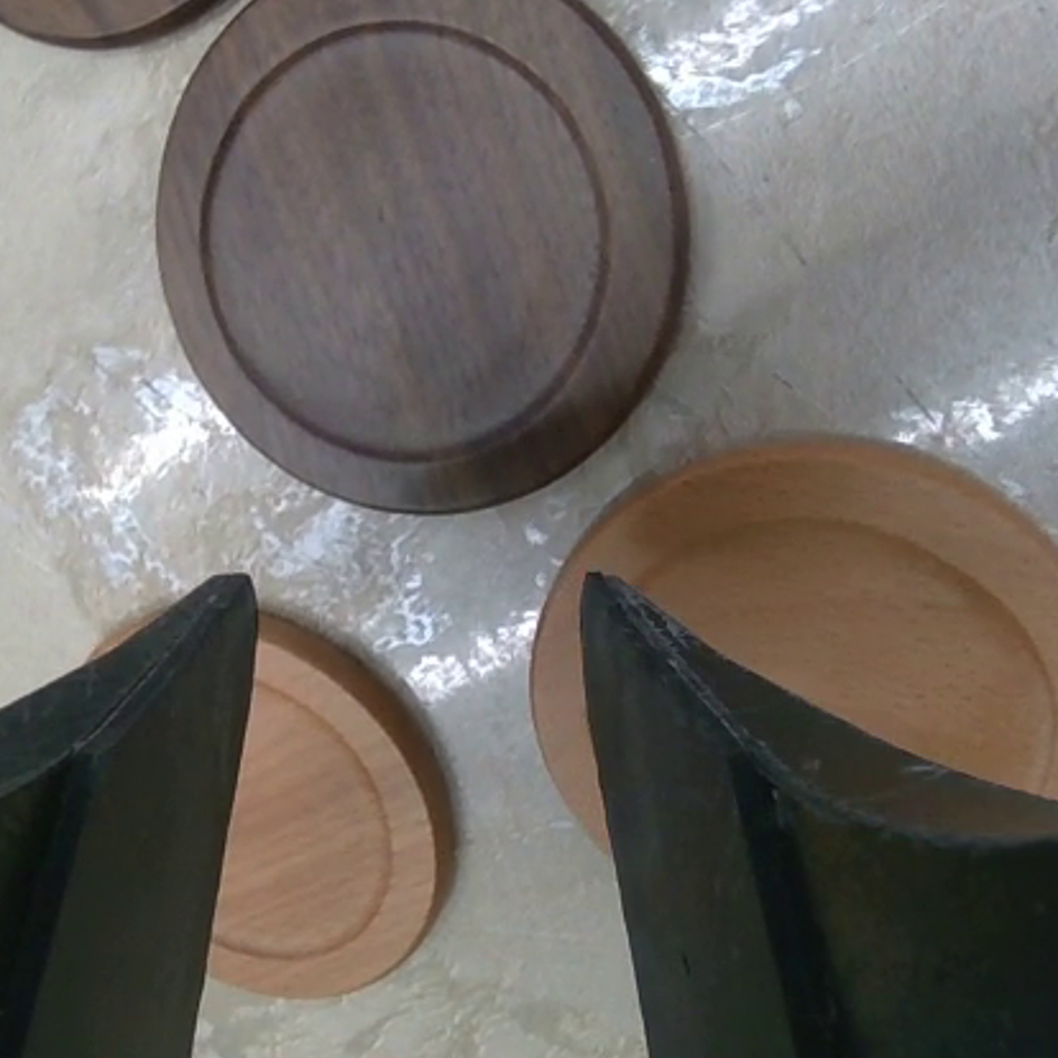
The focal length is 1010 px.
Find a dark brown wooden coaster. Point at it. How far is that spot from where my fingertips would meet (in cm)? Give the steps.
Where the fingertips would meet: pixel (414, 599), depth ≈ 14.9 cm
Dark brown wooden coaster: pixel (422, 218), depth ≈ 15.8 cm
Ahead = object depth - fingertip depth = 15.8 - 14.9 = 0.9 cm
Right of the fingertips ≈ 0.1 cm
Down from the fingertips ≈ -5.9 cm
Total distance = √(ahead² + right² + down²) = √(0.9² + 0.1² + (-5.9)²) = 6.0 cm
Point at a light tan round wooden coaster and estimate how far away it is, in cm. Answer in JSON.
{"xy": [338, 859], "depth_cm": 20.2}
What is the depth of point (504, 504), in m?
0.175
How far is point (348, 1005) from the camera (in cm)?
22.2
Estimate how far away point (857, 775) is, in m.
0.075
